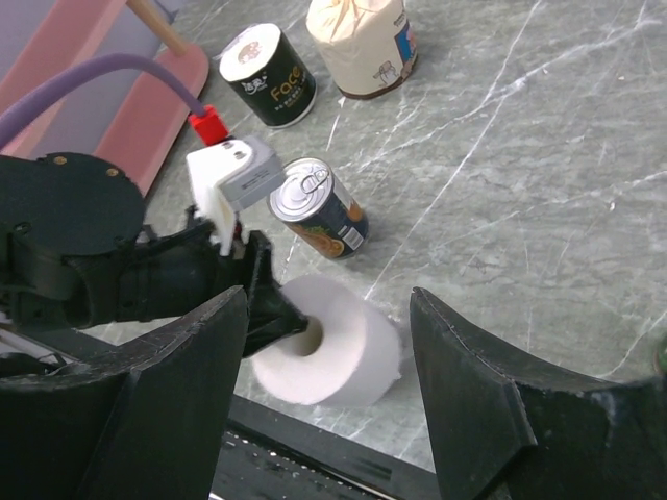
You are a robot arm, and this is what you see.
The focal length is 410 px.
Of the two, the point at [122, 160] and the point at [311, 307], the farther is the point at [122, 160].
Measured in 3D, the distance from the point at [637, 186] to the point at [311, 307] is 32.8 cm.
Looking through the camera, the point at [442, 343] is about 9.8 cm away.
